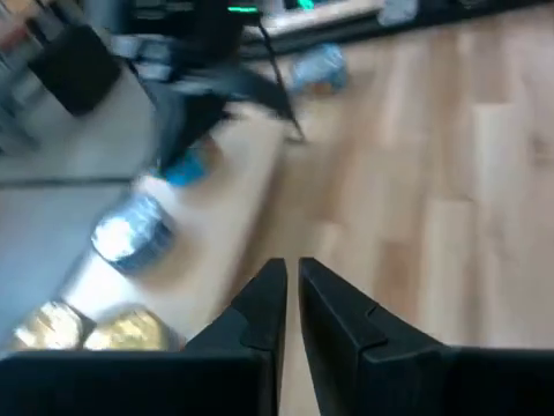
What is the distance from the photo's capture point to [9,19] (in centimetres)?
280.9

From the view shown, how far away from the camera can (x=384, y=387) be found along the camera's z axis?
0.052 meters

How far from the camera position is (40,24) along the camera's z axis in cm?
321.5

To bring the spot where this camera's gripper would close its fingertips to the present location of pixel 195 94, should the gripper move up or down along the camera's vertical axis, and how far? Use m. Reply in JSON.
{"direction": "up", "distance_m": 0.098}

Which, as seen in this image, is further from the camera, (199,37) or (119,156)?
(119,156)

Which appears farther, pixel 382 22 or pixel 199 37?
pixel 382 22

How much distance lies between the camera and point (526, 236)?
320mm

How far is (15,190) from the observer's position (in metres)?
2.808

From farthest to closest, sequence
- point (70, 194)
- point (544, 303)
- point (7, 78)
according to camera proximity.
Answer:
point (7, 78)
point (70, 194)
point (544, 303)

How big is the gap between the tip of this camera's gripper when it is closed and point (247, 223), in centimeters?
27.6

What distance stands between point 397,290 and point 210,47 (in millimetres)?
246

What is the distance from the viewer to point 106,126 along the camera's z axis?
2.939 m

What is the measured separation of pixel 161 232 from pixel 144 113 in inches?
106.11

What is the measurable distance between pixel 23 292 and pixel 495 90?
2286 millimetres

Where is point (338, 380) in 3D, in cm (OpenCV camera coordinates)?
(1.1, 3.2, 7.0)

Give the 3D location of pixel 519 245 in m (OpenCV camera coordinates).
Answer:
(0.202, 0.031, 0.318)

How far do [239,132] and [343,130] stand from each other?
0.136 meters

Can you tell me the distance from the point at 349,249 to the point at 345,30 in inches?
16.98

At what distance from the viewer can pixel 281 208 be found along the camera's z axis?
442 millimetres

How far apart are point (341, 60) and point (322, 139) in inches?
5.34

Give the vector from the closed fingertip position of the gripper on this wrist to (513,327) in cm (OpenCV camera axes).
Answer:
(16.8, 6.8, 17.0)

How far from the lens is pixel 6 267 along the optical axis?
2158 mm

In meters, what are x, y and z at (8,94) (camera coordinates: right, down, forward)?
(-2.250, -0.953, 3.016)

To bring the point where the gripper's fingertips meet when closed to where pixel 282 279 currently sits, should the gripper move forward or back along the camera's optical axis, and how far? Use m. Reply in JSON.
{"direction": "back", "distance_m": 0.021}

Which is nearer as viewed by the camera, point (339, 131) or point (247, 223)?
point (247, 223)

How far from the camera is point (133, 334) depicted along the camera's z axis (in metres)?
0.298

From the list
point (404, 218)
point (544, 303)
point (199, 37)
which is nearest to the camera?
point (199, 37)
